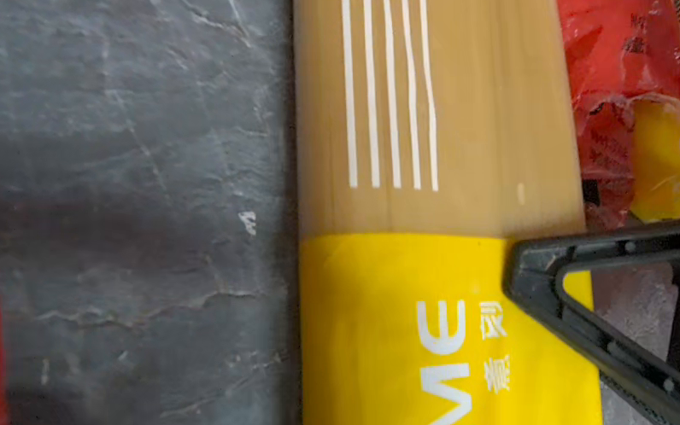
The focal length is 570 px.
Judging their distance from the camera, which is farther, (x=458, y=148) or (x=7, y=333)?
(x=458, y=148)

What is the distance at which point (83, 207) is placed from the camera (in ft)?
0.399

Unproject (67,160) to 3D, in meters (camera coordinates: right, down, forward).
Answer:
(-0.053, -0.010, 0.121)

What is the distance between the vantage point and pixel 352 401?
0.132m

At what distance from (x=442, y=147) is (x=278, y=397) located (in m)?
0.071

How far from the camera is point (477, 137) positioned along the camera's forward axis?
155 millimetres

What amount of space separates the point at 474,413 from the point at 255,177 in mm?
77

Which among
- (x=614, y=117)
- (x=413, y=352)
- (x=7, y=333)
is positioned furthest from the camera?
(x=614, y=117)

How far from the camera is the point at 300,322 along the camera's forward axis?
0.149 m

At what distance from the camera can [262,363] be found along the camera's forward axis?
14.1 centimetres

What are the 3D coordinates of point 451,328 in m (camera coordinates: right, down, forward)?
(0.028, 0.027, 0.140)

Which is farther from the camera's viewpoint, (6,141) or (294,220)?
(294,220)

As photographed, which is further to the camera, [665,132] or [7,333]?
[665,132]

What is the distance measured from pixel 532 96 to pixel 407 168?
52 mm

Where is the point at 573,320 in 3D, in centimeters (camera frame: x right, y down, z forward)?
(6.3, 2.7, 14.9)

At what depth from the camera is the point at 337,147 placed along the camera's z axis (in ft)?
0.471

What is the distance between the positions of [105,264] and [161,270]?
1.1cm

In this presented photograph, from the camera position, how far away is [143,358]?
0.408 feet

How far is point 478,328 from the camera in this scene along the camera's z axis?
0.472ft

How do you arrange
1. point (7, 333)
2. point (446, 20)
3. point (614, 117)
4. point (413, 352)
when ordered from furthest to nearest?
1. point (614, 117)
2. point (446, 20)
3. point (413, 352)
4. point (7, 333)

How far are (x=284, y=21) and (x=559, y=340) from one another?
0.113m

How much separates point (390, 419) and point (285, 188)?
0.060 m

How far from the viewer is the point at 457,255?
14.5 centimetres
